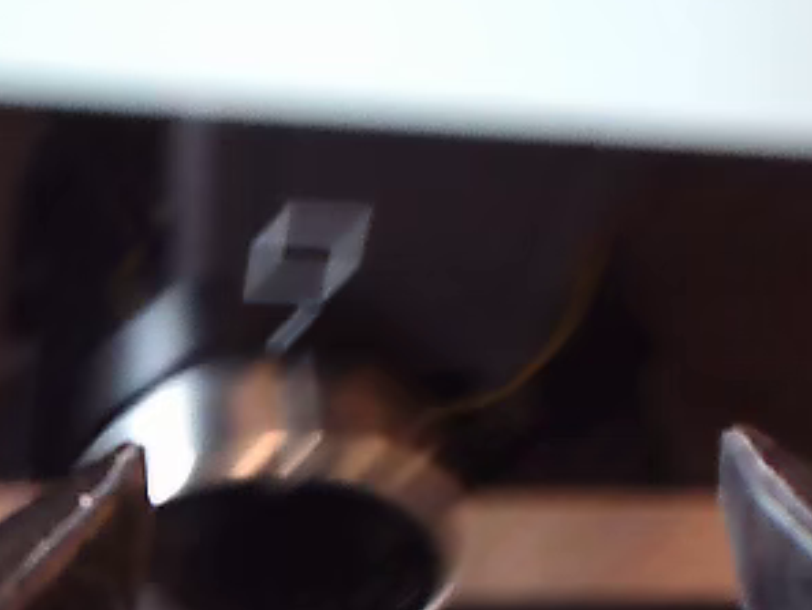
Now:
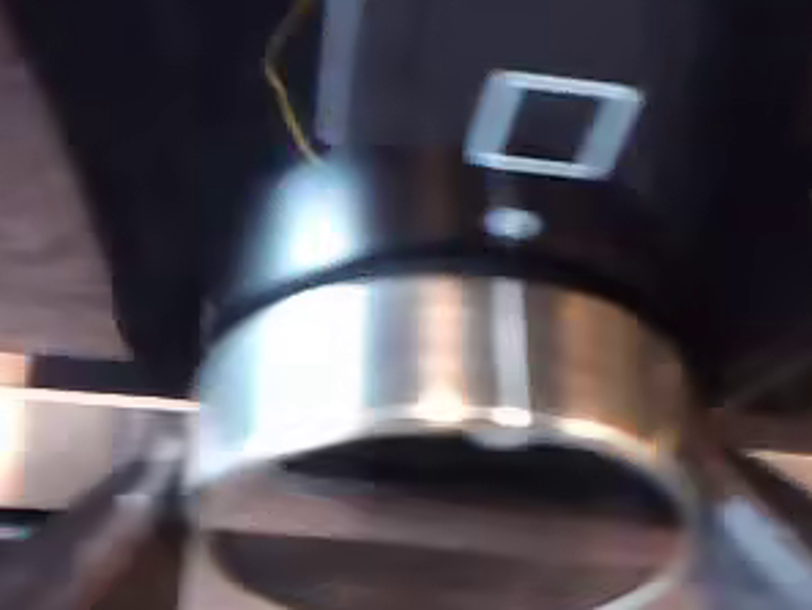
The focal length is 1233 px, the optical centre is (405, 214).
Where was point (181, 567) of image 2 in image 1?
on the gripper
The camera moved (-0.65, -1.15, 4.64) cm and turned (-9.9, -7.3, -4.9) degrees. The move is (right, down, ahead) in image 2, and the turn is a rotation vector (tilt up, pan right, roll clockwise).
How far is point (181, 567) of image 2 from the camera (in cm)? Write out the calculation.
Match in image 1: it moves with the camera, so can't triangulate
Depth by eye ≈ 12.6 cm
